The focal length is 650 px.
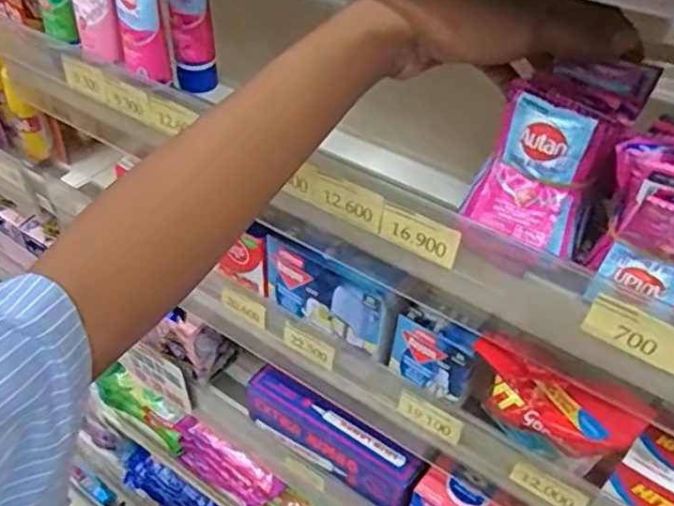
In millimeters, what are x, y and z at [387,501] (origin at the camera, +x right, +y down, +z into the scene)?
(49, 245, 630)

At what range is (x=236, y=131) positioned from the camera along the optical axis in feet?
1.14

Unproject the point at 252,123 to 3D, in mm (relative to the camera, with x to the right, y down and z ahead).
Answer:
(-46, -69, 348)

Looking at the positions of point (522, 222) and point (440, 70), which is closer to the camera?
point (522, 222)

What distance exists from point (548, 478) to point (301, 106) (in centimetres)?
31.1

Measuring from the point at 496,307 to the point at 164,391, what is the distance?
1.712ft

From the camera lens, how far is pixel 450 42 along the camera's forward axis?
363 mm

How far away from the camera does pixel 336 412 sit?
65.9 centimetres

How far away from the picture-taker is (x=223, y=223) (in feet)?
1.21

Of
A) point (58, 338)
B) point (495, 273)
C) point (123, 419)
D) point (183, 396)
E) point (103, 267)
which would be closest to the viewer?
point (58, 338)

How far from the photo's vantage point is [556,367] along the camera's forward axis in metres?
0.41

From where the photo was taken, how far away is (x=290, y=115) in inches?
13.95

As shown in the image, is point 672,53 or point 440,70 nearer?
point 672,53

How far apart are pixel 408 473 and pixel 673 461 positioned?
0.25 meters

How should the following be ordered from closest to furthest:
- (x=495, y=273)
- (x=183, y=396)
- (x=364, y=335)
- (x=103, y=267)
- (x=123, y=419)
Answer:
(x=103, y=267) → (x=495, y=273) → (x=364, y=335) → (x=183, y=396) → (x=123, y=419)

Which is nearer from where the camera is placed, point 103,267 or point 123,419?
point 103,267

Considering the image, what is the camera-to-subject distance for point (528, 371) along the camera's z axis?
1.387 feet

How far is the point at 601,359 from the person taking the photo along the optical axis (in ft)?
1.26

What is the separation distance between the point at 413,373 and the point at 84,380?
25.5 cm

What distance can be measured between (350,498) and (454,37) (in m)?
0.63

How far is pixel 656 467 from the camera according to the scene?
422 millimetres

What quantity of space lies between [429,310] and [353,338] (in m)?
0.07

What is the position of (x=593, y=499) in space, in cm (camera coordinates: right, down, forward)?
(17.7, 17.1, 45.4)
